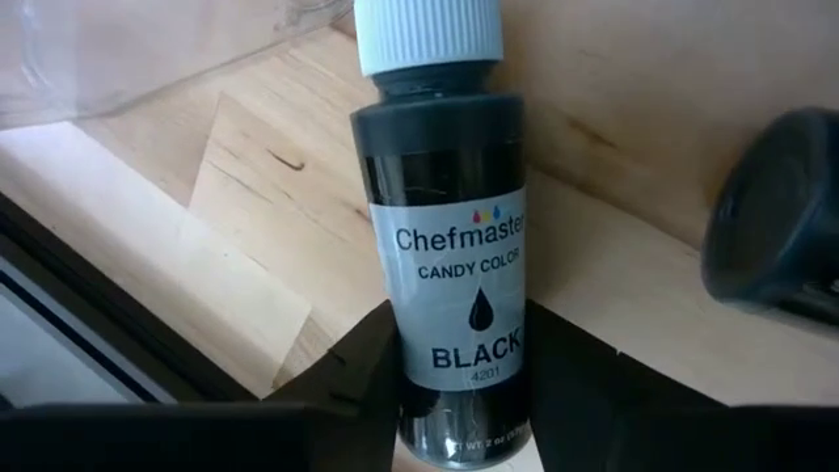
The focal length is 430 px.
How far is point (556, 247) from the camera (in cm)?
10.6
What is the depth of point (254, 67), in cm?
11.9
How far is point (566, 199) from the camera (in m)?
0.102
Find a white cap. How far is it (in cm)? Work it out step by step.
Location: (414, 33)
Opposite edges: (358, 38), (501, 26)
Apparent span = √((501 - 358)² + (38 - 26)²) = 144 px
Actual span ≈ 2.5 cm
Depth = focal length · actual span / apparent span = 430 · 2.5 / 144 = 7.5 cm
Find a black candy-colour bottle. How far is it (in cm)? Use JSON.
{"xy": [438, 135], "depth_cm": 7.1}
